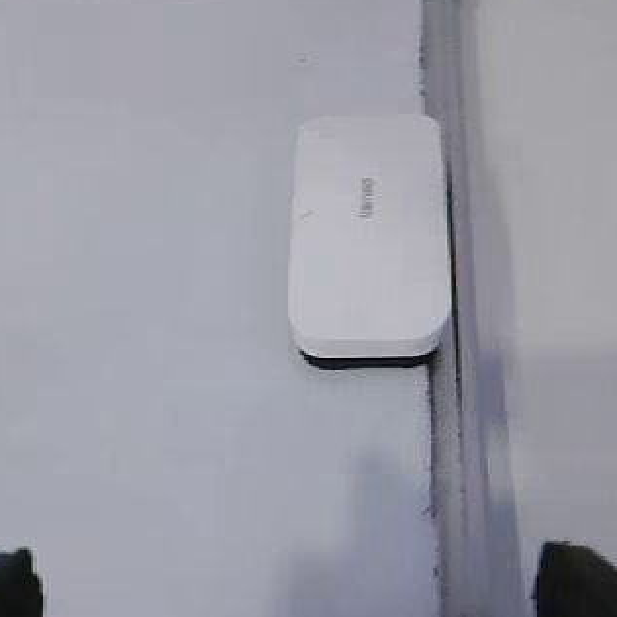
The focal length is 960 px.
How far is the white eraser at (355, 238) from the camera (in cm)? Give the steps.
True span ≈ 6.0 cm
Endpoints: (292, 238), (447, 238)
Apparent span = 447 - 292 = 155 px
Distance = focal length × true span / apparent span = 960 × 6.0 / 155 = 37.2 cm
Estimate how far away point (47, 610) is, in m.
0.327
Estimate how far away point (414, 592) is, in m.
0.320
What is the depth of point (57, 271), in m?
0.419
